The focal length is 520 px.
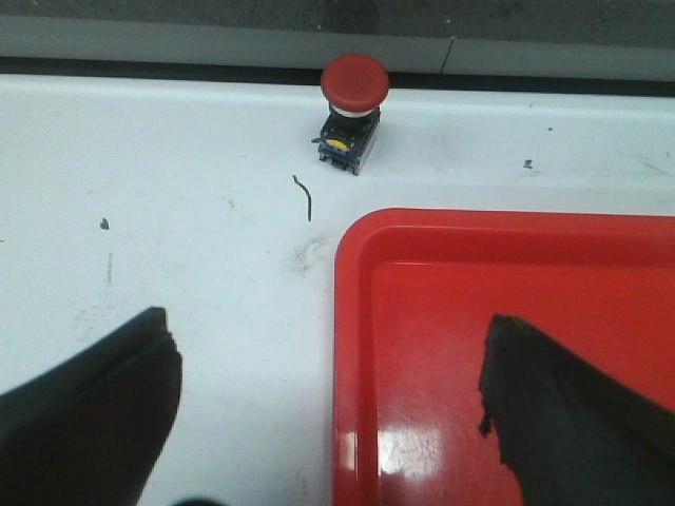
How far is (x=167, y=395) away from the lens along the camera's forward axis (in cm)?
9.5

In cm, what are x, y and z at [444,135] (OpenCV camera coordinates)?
(7.5, -6.6, 36.5)

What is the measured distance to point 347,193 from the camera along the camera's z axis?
1.122ft

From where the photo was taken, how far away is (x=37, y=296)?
0.998ft

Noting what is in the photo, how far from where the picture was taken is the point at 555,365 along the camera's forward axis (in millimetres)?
86

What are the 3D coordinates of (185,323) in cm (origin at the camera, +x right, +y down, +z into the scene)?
(-8.9, 5.5, 30.2)

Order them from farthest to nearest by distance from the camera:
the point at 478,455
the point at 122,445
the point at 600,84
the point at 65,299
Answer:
the point at 600,84, the point at 65,299, the point at 478,455, the point at 122,445

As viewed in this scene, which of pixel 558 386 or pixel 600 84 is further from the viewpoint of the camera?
pixel 600 84

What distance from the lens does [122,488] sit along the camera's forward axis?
0.270ft

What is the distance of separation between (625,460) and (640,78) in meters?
0.393

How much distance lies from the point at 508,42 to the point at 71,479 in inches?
13.84

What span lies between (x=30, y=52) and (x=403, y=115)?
0.263 meters

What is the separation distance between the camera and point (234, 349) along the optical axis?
0.297 metres

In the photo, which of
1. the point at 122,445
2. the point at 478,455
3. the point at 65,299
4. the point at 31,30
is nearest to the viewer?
the point at 122,445

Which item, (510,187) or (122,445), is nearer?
(122,445)

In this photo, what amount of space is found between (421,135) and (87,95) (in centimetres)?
23.5

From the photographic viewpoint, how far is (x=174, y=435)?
0.277m

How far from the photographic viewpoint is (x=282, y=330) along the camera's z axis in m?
0.302

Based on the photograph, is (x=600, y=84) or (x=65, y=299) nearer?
(x=65, y=299)

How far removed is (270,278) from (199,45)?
6.59 inches

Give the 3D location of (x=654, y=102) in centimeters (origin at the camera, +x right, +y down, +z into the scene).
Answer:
(23.6, -9.4, 38.8)

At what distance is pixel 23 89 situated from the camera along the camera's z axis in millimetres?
362
